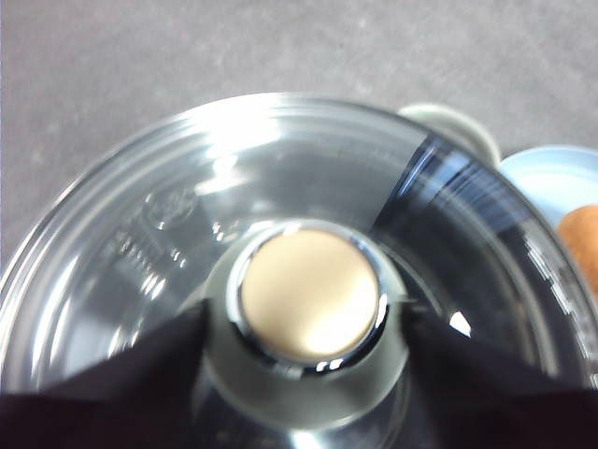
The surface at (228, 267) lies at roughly 13.4 cm from the camera.
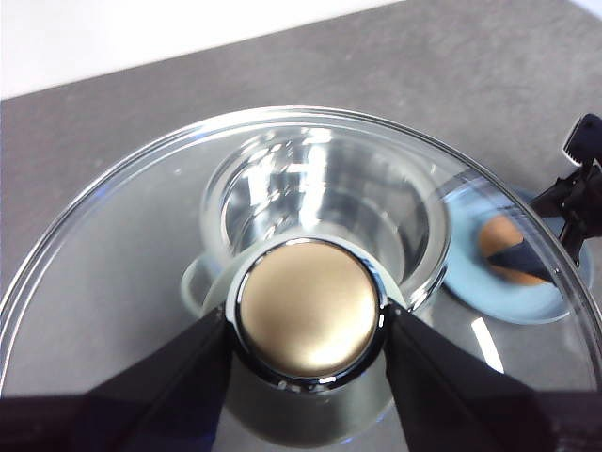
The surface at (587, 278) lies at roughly 51.8 cm from the camera.
